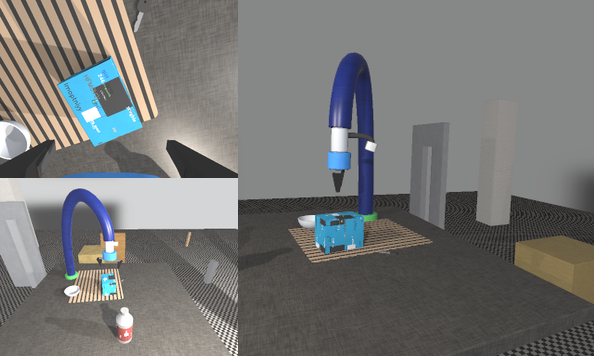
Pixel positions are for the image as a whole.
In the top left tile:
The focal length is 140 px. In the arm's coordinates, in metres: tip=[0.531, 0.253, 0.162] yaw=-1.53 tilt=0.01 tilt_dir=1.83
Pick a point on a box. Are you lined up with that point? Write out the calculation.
Box: at (100, 101)
Spot straight below the gripper: (111, 108)
Gap right in the picture ≈ -0.015 m
Gap up in the picture ≈ 0.010 m
Picture right, in the arm's axes = (cos(yaw), sin(yaw)) = (cos(-1.53), sin(-1.53)) = (0.041, -0.999)
Picture up, in the arm's axes = (-sin(yaw), cos(yaw)) = (0.999, 0.041)
Move = gap right × picture right + gap up × picture up = -0.015 × (0.041, -0.999) + 0.010 × (0.999, 0.041) = (0.009, 0.015) m
New position = tip + move = (0.531, 0.253) + (0.009, 0.015) = (0.540, 0.268) m
Distance to move = √(0.009² + 0.015²) = 0.017 m
Lined up (within 0.02 m)? 0.017 < 0.02, so yes
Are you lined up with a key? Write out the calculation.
Key: at (141, 10)
Spot straight below the gripper: (111, 108)
Gap right in the picture ≈ 0.047 m
Gap up in the picture ≈ 0.136 m
Picture right, in the arm's axes = (cos(yaw), sin(yaw)) = (cos(-1.53), sin(-1.53)) = (0.041, -0.999)
Picture up, in the arm's axes = (-sin(yaw), cos(yaw)) = (0.999, 0.041)
Move = gap right × picture right + gap up × picture up = 0.047 × (0.041, -0.999) + 0.136 × (0.999, 0.041) = (0.138, -0.041) m
New position = tip + move = (0.531, 0.253) + (0.138, -0.041) = (0.669, 0.212) m
Distance to move = √(0.138² + (-0.041)²) = 0.144 m
Lined up (within 0.02 m)? 0.144 ≥ 0.02, so no
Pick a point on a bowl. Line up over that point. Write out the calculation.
Bowl: at (7, 139)
Spot straight below the gripper: (111, 108)
Gap right in the picture ≈ -0.225 m
Gap up in the picture ≈ -0.108 m
Picture right, in the arm's axes = (cos(yaw), sin(yaw)) = (cos(-1.53), sin(-1.53)) = (0.041, -0.999)
Picture up, in the arm's axes = (-sin(yaw), cos(yaw)) = (0.999, 0.041)
Move = gap right × picture right + gap up × picture up = -0.225 × (0.041, -0.999) + (-0.108) × (0.999, 0.041) = (-0.117, 0.220) m
New position = tip + move = (0.531, 0.253) + (-0.117, 0.220) = (0.414, 0.473) m
Distance to move = √((-0.117)² + 0.220²) = 0.249 m
Lined up already (within 0.02 m)? 0.249 ≥ 0.02, so no
